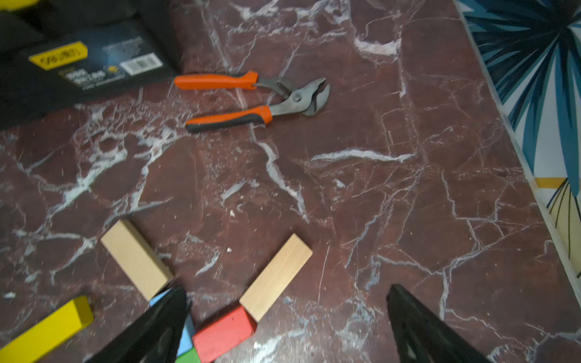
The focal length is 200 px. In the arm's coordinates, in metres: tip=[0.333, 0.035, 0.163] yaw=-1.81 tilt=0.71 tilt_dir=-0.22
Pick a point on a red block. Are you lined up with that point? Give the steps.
Red block: at (233, 329)
Spot straight below the gripper: (289, 259)
Offset right in the picture ≈ -0.060 m
Offset up in the picture ≈ -0.067 m
Picture right, in the arm's axes = (cos(yaw), sin(yaw)) = (cos(-1.81), sin(-1.81)) = (-0.237, -0.972)
Picture up, in the arm's axes = (-sin(yaw), cos(yaw)) = (0.972, -0.237)
Move = offset right · picture right + offset up · picture up = -0.060 · (-0.237, -0.972) + (-0.067) · (0.972, -0.237) = (-0.051, 0.074) m
Goal = tip + move = (0.333, 0.035) + (-0.051, 0.074) = (0.282, 0.109) m
Distance to move = √((-0.051)² + 0.074²) = 0.090 m
Lined up (within 0.02 m)? 0.090 ≥ 0.02, so no
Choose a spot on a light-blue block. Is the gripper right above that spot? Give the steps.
Light-blue block: at (186, 344)
Spot straight below the gripper: (289, 259)
Offset right in the picture ≈ -0.108 m
Offset up in the picture ≈ -0.081 m
Picture right, in the arm's axes = (cos(yaw), sin(yaw)) = (cos(-1.81), sin(-1.81)) = (-0.237, -0.972)
Picture up, in the arm's axes = (-sin(yaw), cos(yaw)) = (0.972, -0.237)
Move = offset right · picture right + offset up · picture up = -0.108 · (-0.237, -0.972) + (-0.081) · (0.972, -0.237) = (-0.053, 0.124) m
Goal = tip + move = (0.333, 0.035) + (-0.053, 0.124) = (0.280, 0.159) m
Distance to move = √((-0.053)² + 0.124²) = 0.135 m
Lined up (within 0.02 m)? 0.135 ≥ 0.02, so no
